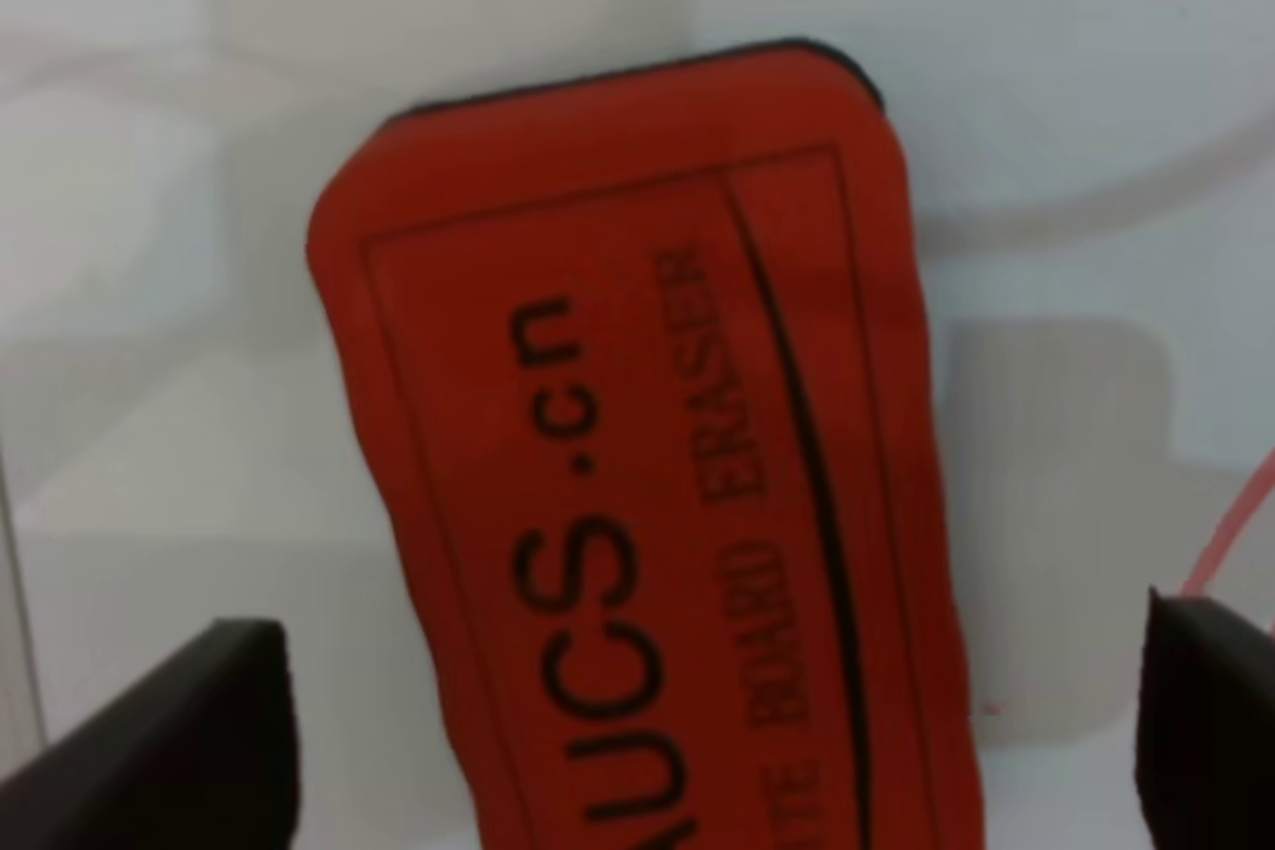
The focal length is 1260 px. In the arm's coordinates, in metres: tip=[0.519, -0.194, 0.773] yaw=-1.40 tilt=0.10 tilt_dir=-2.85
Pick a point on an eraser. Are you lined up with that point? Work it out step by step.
Eraser: at (634, 474)
Spot straight below the gripper: (714, 609)
Error right in the image: about -0.007 m
Error up in the image: about 0.015 m
Image right, in the arm's axes = (cos(yaw), sin(yaw)) = (cos(-1.40), sin(-1.40)) = (0.170, -0.985)
Image up, in the arm's axes = (-sin(yaw), cos(yaw)) = (0.985, 0.170)
Move = error right * image right + error up * image up = -0.007 * (0.170, -0.985) + 0.015 * (0.985, 0.170) = (0.014, 0.009) m
Target = tip + move = (0.519, -0.194) + (0.014, 0.009) = (0.533, -0.185) m
Distance to move = sqrt(0.014^2 + 0.009^2) = 0.017 m
Lined up (within 0.02 m)? 0.017 < 0.02, so yes
